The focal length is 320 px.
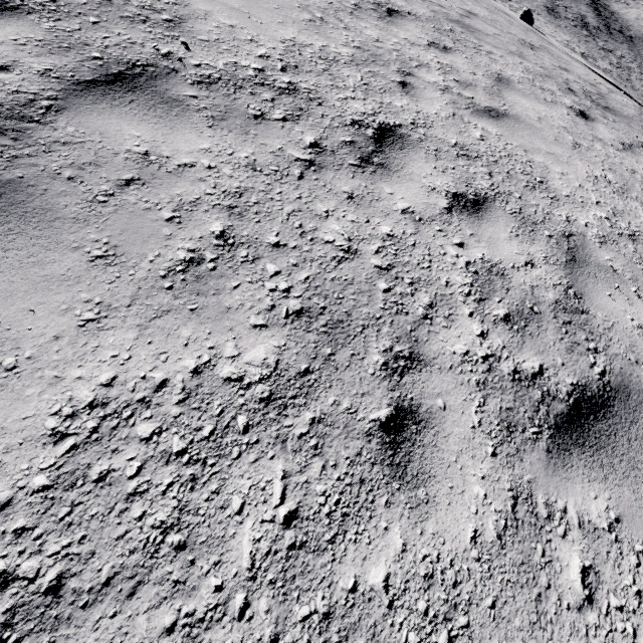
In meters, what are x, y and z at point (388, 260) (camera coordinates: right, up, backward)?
(0.48, 0.43, -2.29)

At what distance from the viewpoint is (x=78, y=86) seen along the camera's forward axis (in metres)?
2.21

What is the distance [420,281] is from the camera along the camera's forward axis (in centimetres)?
229

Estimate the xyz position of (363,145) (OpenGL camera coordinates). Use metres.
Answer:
(0.38, 1.60, -2.91)

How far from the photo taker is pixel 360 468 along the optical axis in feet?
5.00

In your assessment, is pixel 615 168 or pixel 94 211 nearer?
pixel 94 211

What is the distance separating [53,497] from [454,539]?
1.66 metres

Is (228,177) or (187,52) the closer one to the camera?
(228,177)

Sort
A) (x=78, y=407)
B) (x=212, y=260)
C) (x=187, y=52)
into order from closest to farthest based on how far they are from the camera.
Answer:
(x=78, y=407)
(x=212, y=260)
(x=187, y=52)

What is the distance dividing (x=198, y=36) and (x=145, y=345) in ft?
10.2

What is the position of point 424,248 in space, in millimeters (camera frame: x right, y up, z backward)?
(793, 561, -2475)

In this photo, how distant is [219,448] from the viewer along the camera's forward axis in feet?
4.60

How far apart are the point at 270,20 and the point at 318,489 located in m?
4.73

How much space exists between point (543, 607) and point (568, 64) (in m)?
13.2

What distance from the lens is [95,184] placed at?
187 cm

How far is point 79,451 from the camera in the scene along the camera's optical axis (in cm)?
126

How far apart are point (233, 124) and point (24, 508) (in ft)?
8.59

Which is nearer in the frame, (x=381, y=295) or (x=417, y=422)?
(x=417, y=422)

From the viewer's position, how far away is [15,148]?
1833 millimetres

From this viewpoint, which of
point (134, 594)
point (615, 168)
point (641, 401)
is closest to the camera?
point (134, 594)

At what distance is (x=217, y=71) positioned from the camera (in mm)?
2783

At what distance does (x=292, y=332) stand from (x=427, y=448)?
939 millimetres

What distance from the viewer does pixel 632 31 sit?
5212cm
